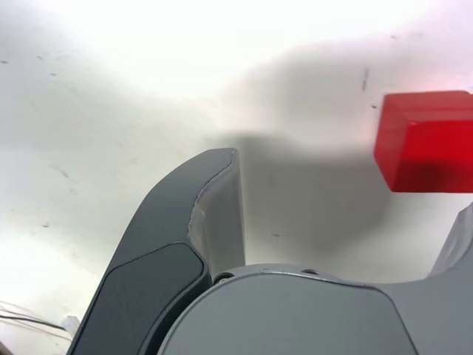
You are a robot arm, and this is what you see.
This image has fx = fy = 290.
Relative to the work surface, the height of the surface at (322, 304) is 5.4 in.
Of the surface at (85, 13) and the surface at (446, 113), the surface at (85, 13) is lower.
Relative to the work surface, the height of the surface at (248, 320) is 5.6 in.
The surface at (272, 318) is 5.5 in above the work surface.
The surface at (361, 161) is 0.0 in above the work surface.
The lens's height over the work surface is 6.7 in.
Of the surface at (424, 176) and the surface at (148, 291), the surface at (424, 176) is lower.
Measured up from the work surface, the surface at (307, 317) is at 5.5 in.
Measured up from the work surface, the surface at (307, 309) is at 5.4 in.
